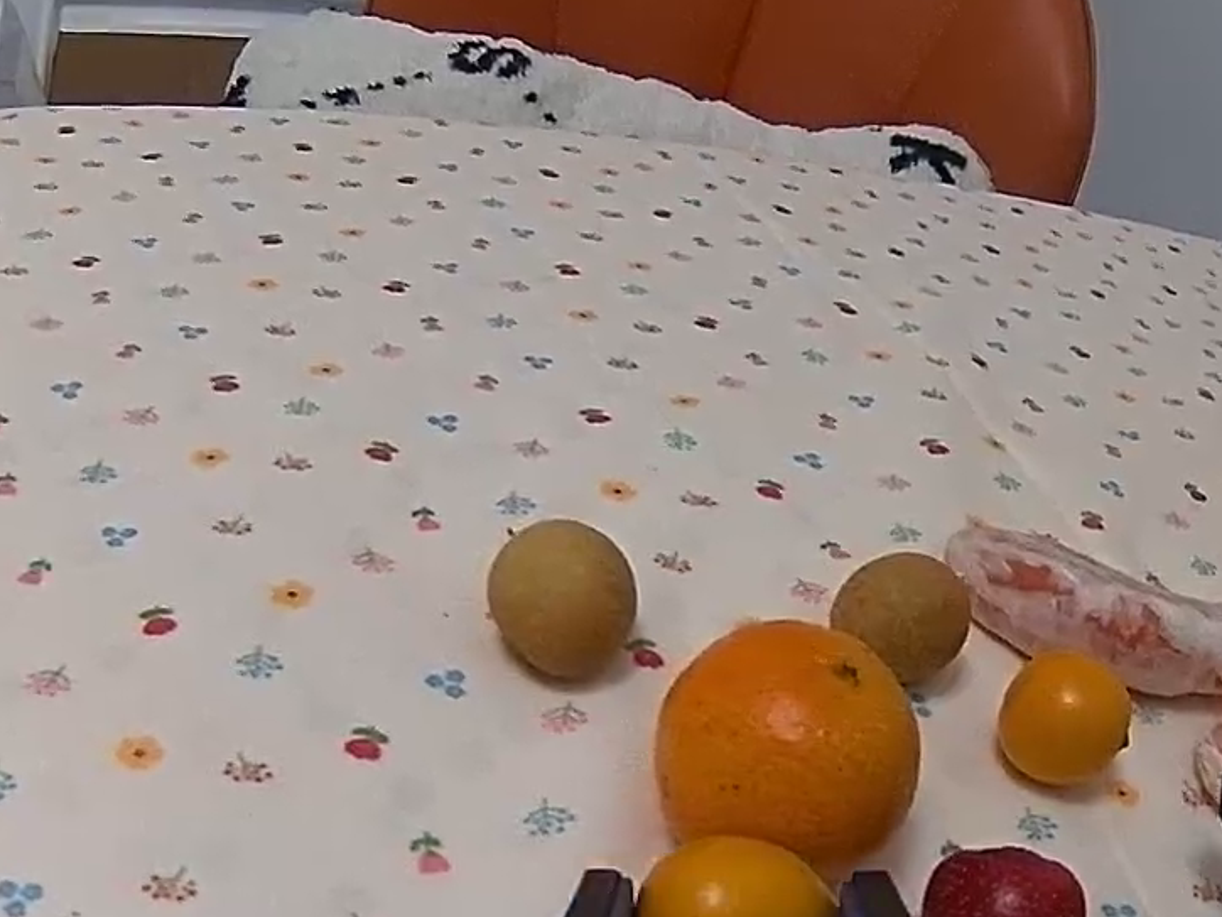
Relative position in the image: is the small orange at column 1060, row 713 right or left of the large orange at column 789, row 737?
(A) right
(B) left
A
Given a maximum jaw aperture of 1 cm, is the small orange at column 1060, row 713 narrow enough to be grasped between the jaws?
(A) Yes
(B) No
B
